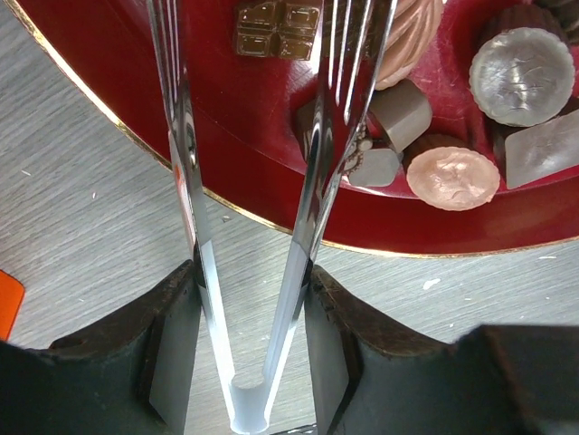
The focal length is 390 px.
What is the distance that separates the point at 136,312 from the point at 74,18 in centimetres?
7.1

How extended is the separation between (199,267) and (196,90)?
0.059 metres

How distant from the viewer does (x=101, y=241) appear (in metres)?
0.168

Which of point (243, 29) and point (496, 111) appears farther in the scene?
point (496, 111)

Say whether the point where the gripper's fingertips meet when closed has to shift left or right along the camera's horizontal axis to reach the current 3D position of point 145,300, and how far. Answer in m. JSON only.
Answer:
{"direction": "left", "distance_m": 0.022}

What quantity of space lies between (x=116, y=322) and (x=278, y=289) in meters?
0.136

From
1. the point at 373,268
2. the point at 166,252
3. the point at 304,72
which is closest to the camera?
the point at 304,72

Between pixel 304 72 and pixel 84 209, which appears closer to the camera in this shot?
pixel 304 72

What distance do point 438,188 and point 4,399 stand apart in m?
0.140

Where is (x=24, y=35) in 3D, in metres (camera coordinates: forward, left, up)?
(0.104, 0.075, 0.052)

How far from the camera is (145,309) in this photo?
0.298 ft

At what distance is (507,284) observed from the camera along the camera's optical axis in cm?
24.6

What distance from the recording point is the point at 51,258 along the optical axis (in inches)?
6.73

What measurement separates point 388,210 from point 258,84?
7.6cm

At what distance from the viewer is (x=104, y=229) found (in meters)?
0.163

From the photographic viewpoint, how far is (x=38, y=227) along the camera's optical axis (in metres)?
0.156

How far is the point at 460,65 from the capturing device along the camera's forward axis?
12.9cm

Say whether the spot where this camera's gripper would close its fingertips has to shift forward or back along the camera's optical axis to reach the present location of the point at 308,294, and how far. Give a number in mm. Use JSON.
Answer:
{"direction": "back", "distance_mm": 25}

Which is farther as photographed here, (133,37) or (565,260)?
(565,260)

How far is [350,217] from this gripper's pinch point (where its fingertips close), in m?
0.044

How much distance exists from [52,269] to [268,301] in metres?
0.113

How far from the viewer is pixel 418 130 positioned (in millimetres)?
121

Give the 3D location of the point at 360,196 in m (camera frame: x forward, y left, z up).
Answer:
(0.163, -0.029, 0.009)

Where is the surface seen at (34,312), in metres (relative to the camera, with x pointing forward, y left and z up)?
(0.198, 0.137, -0.051)

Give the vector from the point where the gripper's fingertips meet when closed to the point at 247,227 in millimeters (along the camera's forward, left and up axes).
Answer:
(27, 4, 15)

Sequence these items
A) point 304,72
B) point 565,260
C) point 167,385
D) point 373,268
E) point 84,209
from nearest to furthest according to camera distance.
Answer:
1. point 167,385
2. point 304,72
3. point 84,209
4. point 373,268
5. point 565,260

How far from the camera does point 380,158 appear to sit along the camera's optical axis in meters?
0.142
